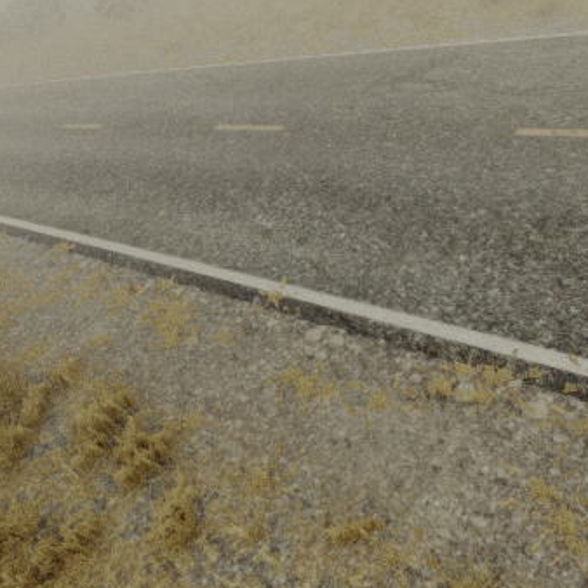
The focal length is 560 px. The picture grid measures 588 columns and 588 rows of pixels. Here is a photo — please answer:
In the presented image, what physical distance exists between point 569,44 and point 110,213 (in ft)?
28.0

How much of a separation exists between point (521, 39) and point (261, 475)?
367 inches

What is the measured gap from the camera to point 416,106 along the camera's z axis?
921cm

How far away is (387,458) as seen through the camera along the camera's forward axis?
5.17 m

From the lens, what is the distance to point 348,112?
9811mm

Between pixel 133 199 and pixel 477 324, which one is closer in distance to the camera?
pixel 477 324

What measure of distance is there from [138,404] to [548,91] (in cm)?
733

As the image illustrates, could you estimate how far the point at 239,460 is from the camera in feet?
18.2

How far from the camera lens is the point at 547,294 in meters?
5.72

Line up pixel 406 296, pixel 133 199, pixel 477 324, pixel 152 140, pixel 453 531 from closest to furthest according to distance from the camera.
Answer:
1. pixel 453 531
2. pixel 477 324
3. pixel 406 296
4. pixel 133 199
5. pixel 152 140

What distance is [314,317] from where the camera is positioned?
658 cm

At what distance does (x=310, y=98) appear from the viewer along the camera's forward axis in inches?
425

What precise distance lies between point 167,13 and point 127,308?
18.6m

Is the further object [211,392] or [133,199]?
[133,199]

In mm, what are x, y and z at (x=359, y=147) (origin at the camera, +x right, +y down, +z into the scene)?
(1014, -2382, 8764)

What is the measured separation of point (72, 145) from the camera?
12.9m

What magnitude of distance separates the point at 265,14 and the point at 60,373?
1474 centimetres

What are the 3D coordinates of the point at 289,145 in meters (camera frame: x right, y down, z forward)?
(-0.10, -2.64, 9.52)

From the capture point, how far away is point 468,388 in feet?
17.8

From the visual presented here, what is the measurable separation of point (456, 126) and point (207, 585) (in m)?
6.82

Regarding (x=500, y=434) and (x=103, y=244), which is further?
(x=103, y=244)

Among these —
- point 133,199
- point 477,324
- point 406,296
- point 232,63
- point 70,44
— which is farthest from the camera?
point 70,44

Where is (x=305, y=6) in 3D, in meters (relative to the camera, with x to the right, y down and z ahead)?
(0.34, -9.23, 16.81)
